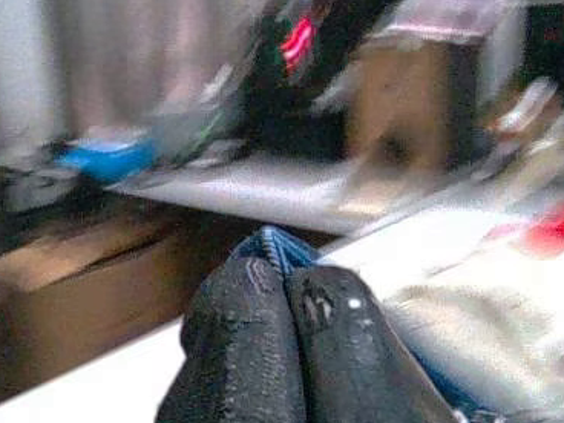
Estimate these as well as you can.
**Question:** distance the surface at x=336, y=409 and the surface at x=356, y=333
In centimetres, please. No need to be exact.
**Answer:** 1

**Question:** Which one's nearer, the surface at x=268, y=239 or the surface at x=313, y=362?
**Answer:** surface at x=313, y=362

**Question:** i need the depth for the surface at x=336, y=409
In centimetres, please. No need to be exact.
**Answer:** 6

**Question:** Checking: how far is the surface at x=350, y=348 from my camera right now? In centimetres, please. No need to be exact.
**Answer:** 7

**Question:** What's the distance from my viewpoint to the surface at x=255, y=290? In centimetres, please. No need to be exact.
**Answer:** 8

